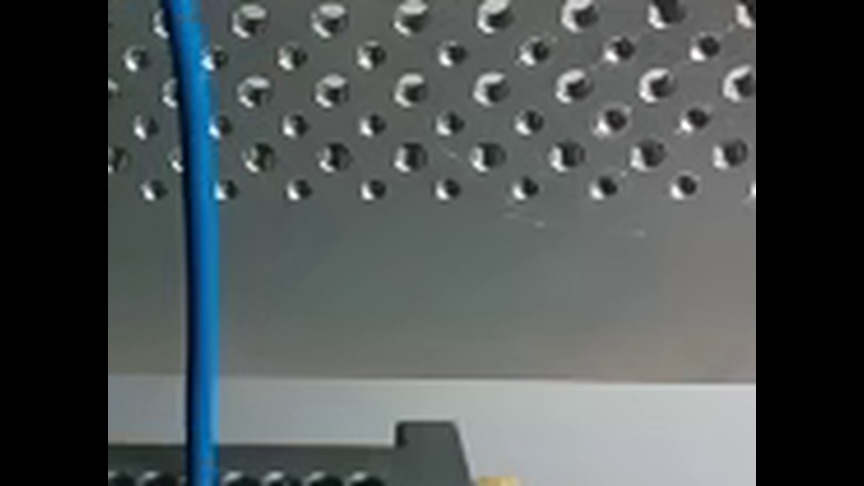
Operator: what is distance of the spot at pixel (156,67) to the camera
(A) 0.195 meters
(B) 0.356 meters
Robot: (B) 0.356 meters
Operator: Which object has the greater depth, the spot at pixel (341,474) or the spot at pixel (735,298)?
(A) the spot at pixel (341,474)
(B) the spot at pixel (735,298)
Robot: (B) the spot at pixel (735,298)
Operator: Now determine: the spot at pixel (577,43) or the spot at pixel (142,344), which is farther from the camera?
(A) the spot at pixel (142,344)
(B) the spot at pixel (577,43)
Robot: (A) the spot at pixel (142,344)
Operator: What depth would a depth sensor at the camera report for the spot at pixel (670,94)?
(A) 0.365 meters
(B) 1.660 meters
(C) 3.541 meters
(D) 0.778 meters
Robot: (A) 0.365 meters
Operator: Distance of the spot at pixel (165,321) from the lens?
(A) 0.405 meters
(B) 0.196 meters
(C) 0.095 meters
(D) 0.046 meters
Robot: (A) 0.405 meters
